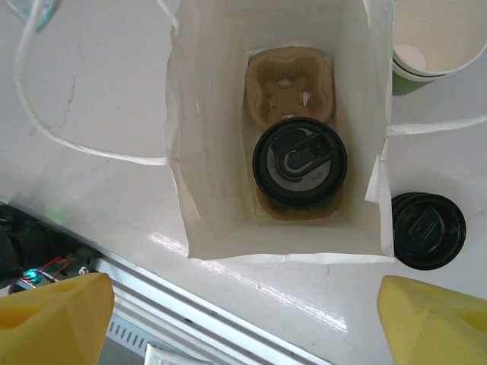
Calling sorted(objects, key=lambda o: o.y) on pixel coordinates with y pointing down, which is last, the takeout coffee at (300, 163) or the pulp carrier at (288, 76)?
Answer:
the takeout coffee
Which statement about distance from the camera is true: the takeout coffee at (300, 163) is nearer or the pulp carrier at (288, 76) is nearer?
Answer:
the takeout coffee is nearer
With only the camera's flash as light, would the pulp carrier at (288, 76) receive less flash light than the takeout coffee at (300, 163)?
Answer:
yes
